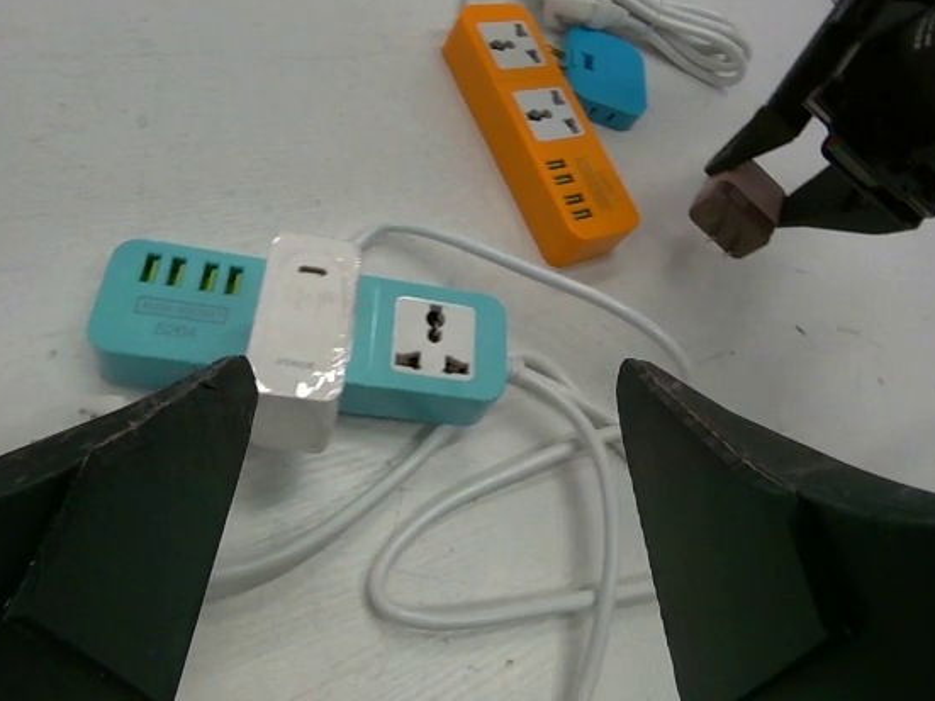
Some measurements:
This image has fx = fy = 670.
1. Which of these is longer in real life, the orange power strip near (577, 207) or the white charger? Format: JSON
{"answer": "orange power strip"}
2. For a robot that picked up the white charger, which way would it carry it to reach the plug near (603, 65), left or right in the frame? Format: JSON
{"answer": "right"}
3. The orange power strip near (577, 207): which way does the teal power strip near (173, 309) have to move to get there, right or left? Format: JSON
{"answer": "right"}
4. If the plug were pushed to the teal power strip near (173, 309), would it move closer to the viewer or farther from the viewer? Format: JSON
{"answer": "closer"}
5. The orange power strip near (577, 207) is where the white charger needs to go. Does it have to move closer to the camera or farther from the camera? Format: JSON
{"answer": "farther"}
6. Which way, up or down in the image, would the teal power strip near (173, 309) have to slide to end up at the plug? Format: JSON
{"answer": "up"}
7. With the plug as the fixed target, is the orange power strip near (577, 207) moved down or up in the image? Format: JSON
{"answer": "up"}
